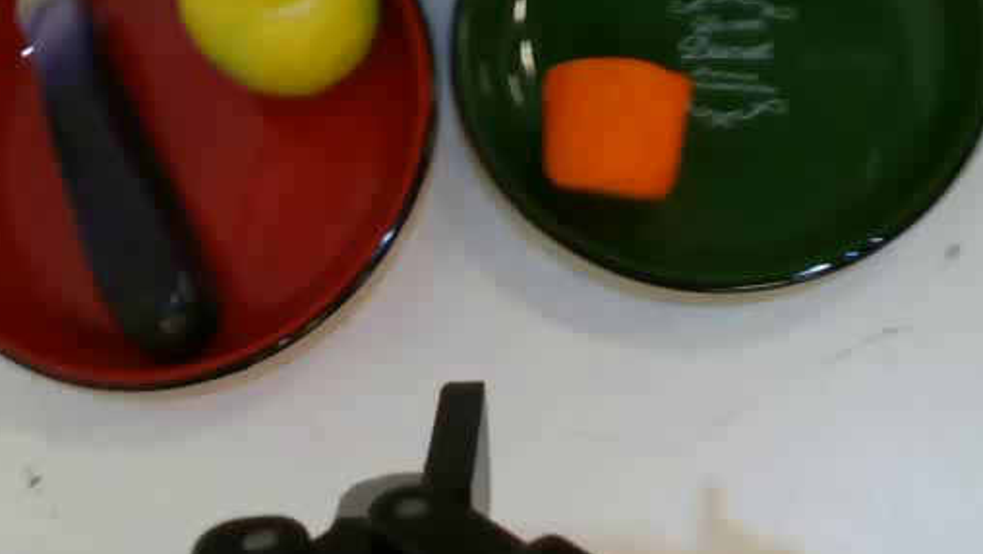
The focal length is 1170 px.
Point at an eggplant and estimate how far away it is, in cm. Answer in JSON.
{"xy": [142, 252], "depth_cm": 48.1}
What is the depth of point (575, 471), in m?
0.47
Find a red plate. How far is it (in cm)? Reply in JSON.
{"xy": [297, 188], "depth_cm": 52.0}
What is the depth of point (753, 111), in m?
0.50
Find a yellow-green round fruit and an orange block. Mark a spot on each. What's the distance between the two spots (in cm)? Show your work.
Yellow-green round fruit: at (279, 0), depth: about 47.2 cm
Orange block: at (614, 111), depth: about 44.9 cm
Offset across the image: about 14.1 cm
Depth offset = 47.2 - 44.9 = 2.3 cm
Distance = sqrt(offset across the image^2 + depth offset^2) = sqrt(14.1^2 + 2.3^2) = 14.3 cm
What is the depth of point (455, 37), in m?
0.50
